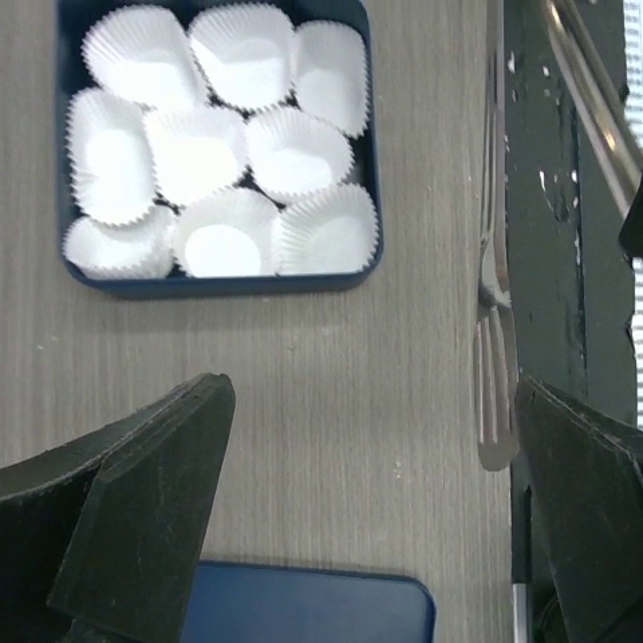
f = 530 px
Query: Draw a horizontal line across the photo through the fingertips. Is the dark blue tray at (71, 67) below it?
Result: No.
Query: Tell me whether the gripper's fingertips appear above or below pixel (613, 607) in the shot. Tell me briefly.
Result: The gripper's fingertips appear above pixel (613, 607) in the shot.
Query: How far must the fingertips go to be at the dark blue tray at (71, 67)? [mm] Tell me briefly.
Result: Measured from the fingertips, the dark blue tray at (71, 67) is 310 millimeters away.
